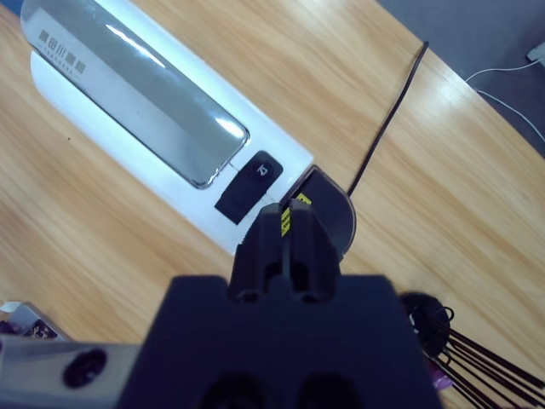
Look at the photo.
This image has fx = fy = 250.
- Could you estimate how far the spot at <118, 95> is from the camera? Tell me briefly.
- Around 15.6cm.
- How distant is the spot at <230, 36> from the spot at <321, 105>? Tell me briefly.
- Just about 17.1cm.
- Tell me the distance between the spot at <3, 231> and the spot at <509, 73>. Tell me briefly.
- They're about 187.0cm apart.
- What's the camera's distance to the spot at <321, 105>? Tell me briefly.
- 38.4cm from the camera.
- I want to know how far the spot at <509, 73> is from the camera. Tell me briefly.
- The depth is 118.3cm.
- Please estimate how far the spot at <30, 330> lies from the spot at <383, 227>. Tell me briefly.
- I get 52.1cm.
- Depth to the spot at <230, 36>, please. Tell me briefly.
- Roughly 37.8cm from the viewpoint.
